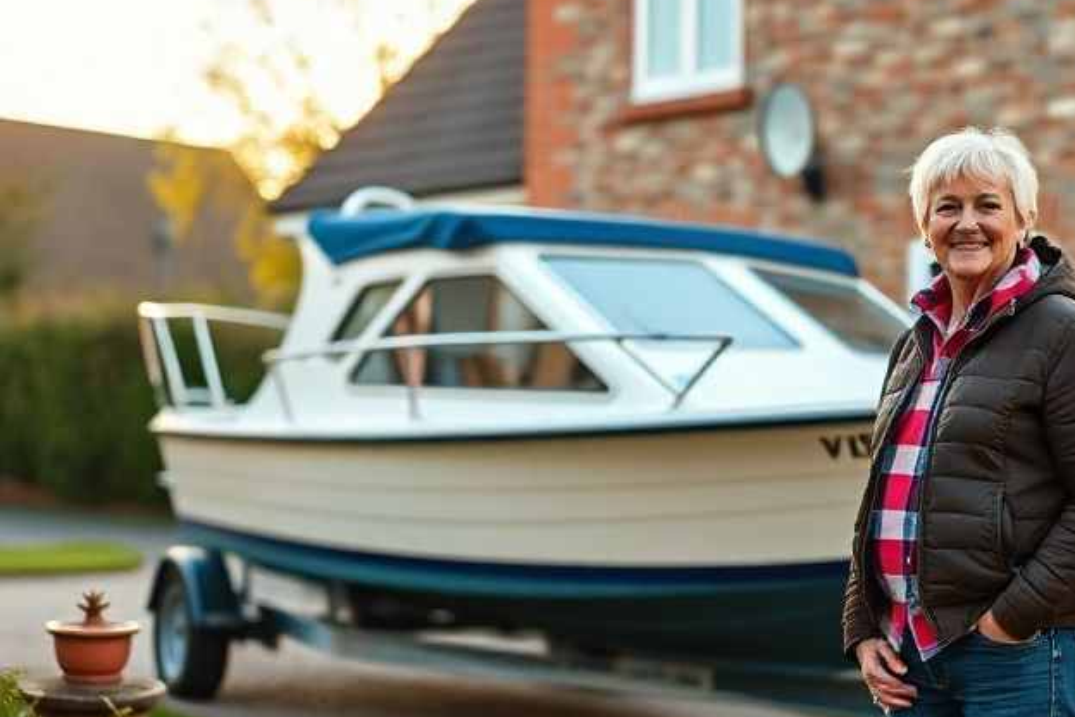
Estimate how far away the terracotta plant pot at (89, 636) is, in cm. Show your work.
Opposite edges: (45, 628), (140, 628)
Real size ≈ 23.9 cm
Size in the image = 140 - 45 = 95 px
Focal length ≈ 1770 px
Distance from the camera = focal length * real size / size in the image = 1770 * 23.9 / 95 = 445.3 cm
